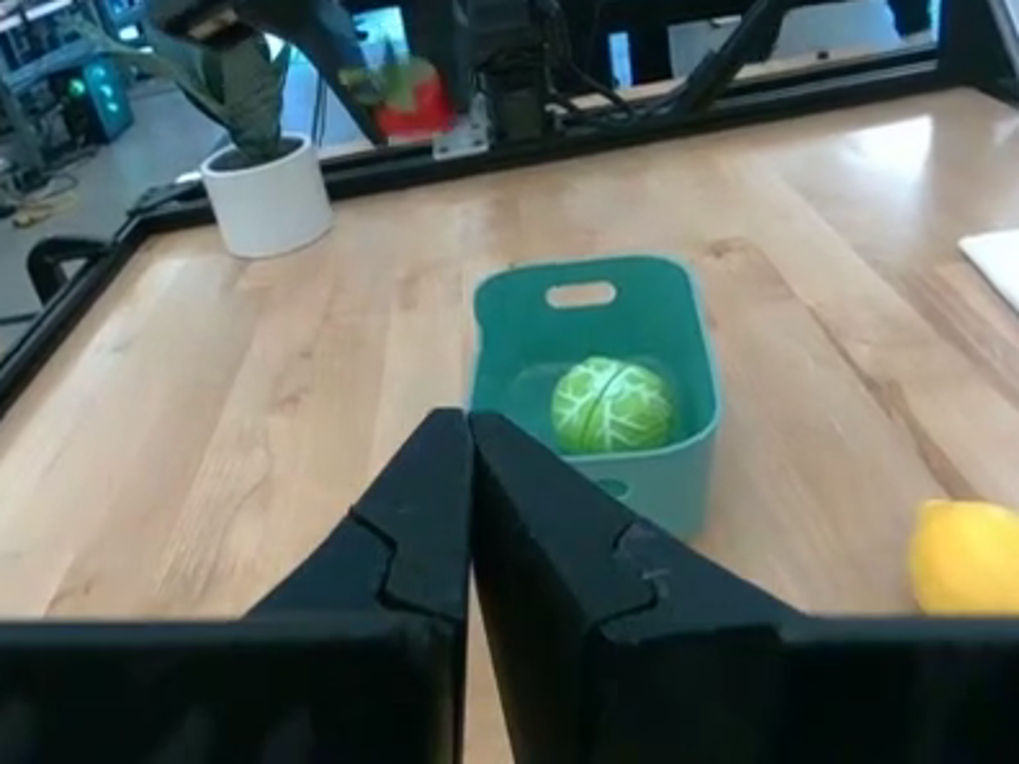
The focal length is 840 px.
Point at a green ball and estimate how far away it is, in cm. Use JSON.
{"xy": [611, 402], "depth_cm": 34.4}
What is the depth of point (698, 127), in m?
0.709
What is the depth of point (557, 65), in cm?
72.2
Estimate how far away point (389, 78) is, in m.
0.325
